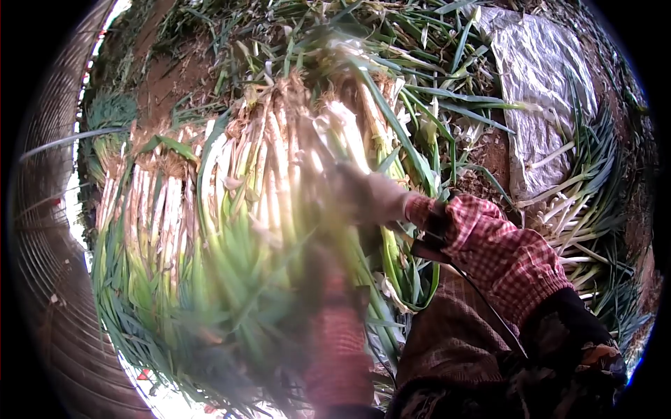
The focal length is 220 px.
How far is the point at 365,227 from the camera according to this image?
1.666ft

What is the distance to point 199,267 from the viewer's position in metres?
0.459

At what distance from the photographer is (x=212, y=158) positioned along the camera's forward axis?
458mm

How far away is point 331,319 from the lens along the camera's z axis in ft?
1.085

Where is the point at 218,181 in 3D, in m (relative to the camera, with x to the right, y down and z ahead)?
(-0.307, -0.103, 0.462)

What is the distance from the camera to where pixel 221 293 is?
17.45 inches

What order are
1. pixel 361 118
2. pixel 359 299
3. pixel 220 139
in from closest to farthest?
pixel 359 299 < pixel 220 139 < pixel 361 118

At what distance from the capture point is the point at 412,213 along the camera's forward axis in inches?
12.30

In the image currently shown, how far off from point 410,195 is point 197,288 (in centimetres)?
54.9

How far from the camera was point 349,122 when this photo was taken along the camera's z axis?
0.435m

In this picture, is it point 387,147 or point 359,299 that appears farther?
point 387,147

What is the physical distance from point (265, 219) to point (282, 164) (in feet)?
0.433

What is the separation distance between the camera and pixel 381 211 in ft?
1.133

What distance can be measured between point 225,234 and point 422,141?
30.47 inches

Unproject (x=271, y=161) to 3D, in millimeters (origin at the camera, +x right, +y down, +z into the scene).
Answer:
(-167, -146, 474)

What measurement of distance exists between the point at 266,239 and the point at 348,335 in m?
0.275

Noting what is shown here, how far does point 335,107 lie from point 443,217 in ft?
1.099

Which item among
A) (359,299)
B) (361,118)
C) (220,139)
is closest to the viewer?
(359,299)

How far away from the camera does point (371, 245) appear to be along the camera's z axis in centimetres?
50.9

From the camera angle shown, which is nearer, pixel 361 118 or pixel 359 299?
pixel 359 299

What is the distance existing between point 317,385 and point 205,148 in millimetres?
585

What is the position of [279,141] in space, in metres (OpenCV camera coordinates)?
(-0.148, -0.190, 0.459)

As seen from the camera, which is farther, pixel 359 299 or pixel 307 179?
pixel 307 179
